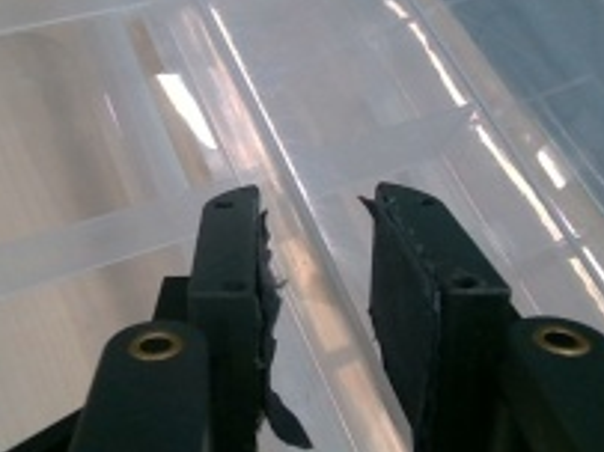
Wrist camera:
point [450, 438] camera depth (inches): 3.2
farther from viewpoint point [4, 340] vs point [456, 346]: point [4, 340]
3D distance between point [450, 438] and point [257, 147] (inches): 10.1
point [257, 147] camera depth (inches): 12.8
depth to point [474, 123] (inches): 14.1
depth of point [554, 117] (inches): 14.6
camera-to-point [206, 132] distance (inches): 12.7
